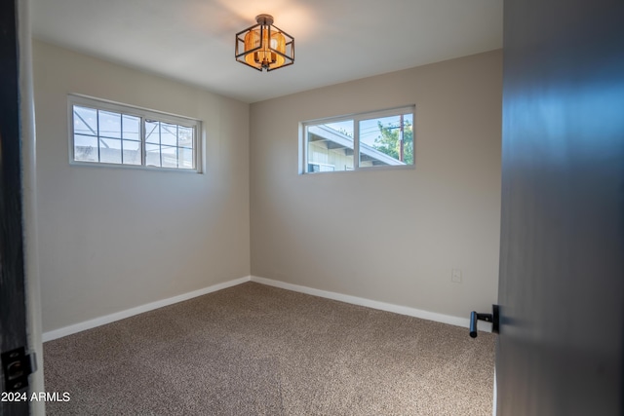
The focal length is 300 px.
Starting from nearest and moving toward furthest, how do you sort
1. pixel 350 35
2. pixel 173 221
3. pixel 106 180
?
pixel 350 35 → pixel 106 180 → pixel 173 221

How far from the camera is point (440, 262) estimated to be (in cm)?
277

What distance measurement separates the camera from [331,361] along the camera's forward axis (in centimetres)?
207

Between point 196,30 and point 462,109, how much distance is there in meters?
2.22

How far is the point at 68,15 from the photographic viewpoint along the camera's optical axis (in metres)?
2.00

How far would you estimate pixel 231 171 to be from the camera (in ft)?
12.6

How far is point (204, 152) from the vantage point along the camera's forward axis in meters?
3.50

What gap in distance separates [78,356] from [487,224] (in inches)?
129

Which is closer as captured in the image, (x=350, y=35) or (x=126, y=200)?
(x=350, y=35)

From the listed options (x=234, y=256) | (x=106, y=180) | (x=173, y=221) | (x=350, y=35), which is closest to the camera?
(x=350, y=35)

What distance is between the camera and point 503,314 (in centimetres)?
75

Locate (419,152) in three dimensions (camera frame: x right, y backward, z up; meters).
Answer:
(1.01, -2.84, 0.52)

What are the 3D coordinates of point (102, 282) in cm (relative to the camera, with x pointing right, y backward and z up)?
(-187, -271, -66)

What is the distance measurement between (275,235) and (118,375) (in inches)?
87.2

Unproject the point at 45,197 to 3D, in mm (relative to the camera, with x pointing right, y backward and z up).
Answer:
(-2082, -2369, 84)

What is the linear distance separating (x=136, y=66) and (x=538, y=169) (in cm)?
333

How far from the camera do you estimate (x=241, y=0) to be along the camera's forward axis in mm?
1857

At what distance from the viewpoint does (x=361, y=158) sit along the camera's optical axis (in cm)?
324

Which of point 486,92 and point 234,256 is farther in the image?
point 234,256

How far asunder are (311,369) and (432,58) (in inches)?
105

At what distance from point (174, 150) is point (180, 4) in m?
1.69

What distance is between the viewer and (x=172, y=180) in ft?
10.6
